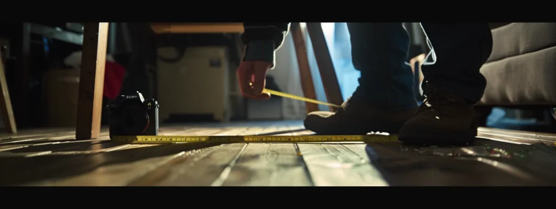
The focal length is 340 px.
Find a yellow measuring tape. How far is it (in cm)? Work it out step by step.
Location: (258, 139)
Edge pixels: (113, 139), (396, 139)
Size in pixels = 396 − 113 = 283 px
True size ≈ 69.0 cm
Distance from the camera = focal length × true size ÷ size in pixels = 340 × 69.0 ÷ 283 = 82.9 cm
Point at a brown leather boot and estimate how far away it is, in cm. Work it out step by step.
Location: (357, 119)
Edge pixels: (303, 121), (414, 115)
Size in pixels = √((414 − 303)² + (121 − 115)²) = 111 px
True size ≈ 30.6 cm
Distance from the camera = focal length × true size ÷ size in pixels = 340 × 30.6 ÷ 111 = 93.7 cm
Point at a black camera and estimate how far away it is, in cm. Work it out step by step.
Location: (133, 116)
Edge pixels: (108, 115), (158, 116)
Size in pixels = √((158 − 108)² + (116 − 115)²) = 50 px
True size ≈ 12.4 cm
Distance from the camera = focal length × true size ÷ size in pixels = 340 × 12.4 ÷ 50 = 84.3 cm
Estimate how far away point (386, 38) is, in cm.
94.5
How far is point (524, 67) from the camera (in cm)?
112.8
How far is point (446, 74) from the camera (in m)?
0.739
